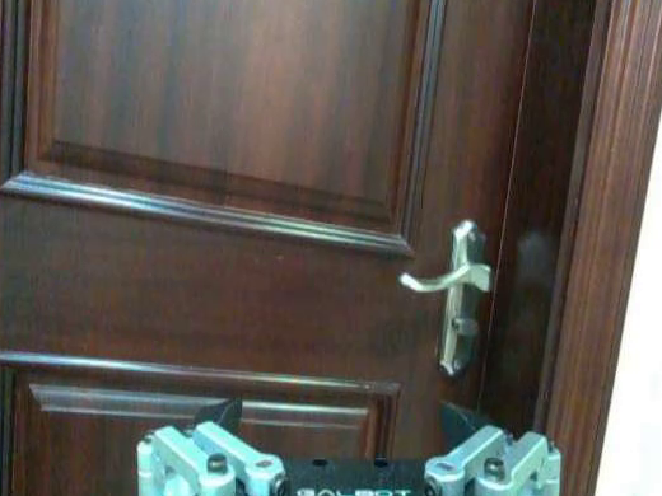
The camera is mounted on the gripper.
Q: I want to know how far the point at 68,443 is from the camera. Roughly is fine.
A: 434 mm
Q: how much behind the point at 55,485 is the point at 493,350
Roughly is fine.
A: 87 mm
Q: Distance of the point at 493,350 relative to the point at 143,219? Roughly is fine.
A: 433 mm
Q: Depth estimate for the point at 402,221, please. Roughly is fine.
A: 505 mm
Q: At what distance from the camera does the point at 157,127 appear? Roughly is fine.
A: 436 mm
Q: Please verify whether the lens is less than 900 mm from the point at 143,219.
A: yes
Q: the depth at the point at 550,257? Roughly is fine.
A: 459 mm
